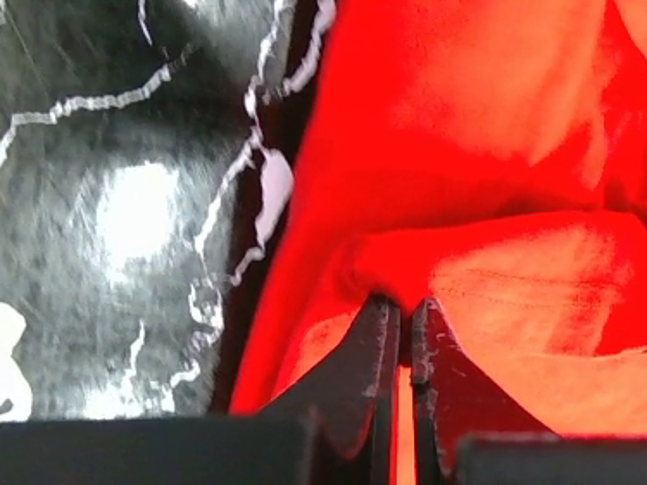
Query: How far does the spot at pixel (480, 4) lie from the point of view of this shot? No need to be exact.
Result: roughly 160 millimeters
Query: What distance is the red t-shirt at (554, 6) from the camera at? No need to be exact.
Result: roughly 170 millimeters
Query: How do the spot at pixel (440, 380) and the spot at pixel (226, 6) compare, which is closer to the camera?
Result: the spot at pixel (440, 380)
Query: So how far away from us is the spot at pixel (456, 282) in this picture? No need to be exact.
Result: roughly 172 millimeters
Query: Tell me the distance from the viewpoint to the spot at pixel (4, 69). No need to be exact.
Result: roughly 141 millimeters
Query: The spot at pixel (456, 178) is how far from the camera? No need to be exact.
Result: roughly 180 millimeters
